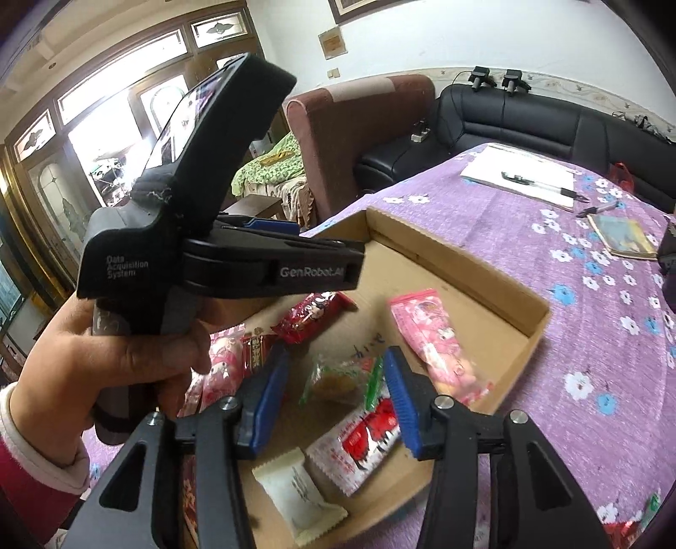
1. In this picture, how far from the camera is the spot at pixel [213, 169]? No need to be exact. Answer in a sentence.
From where the picture was taken, the spot at pixel [213, 169] is about 8 cm away.
2. Which is nearest the camera out of the spot at pixel [309, 141] and the spot at pixel [147, 248]? Answer in a sentence.
For the spot at pixel [309, 141] versus the spot at pixel [147, 248], closer to the camera is the spot at pixel [147, 248].
3. What's the range from the camera to the spot at pixel [236, 211]? No need to be exact. Answer in a sentence.
The spot at pixel [236, 211] has a depth from the camera of 128 cm.
4. Distance of the spot at pixel [324, 209] from the lens? No need to be exact. Answer in a sentence.
Relative to the camera, the spot at pixel [324, 209] sits at a depth of 139 cm.
5. Which one is more in the foreground, the spot at pixel [190, 360] or the spot at pixel [429, 329]? Answer in a sentence.
Of the spot at pixel [190, 360] and the spot at pixel [429, 329], nearest the camera position is the spot at pixel [190, 360].
6. Estimate how far the spot at pixel [309, 141] lies from the spot at pixel [190, 360] in the physical scene. No need to be exact. Answer in a sentence.
The vector from the spot at pixel [190, 360] to the spot at pixel [309, 141] has a length of 121 cm.
